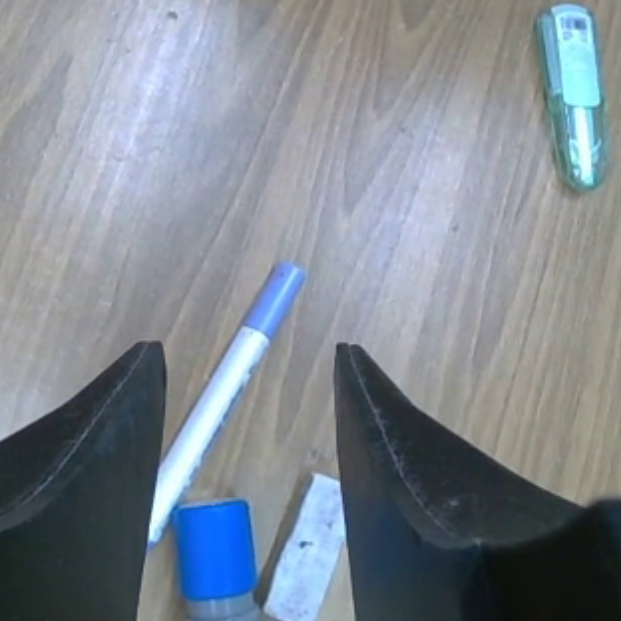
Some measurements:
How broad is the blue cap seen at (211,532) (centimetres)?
Roughly 2.6 centimetres.
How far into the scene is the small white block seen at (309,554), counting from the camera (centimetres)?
Looks like 29.0 centimetres.
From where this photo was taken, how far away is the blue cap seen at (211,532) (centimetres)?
It's roughly 27.0 centimetres from the lens.
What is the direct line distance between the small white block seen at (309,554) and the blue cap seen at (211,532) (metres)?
It's about 0.043 metres.
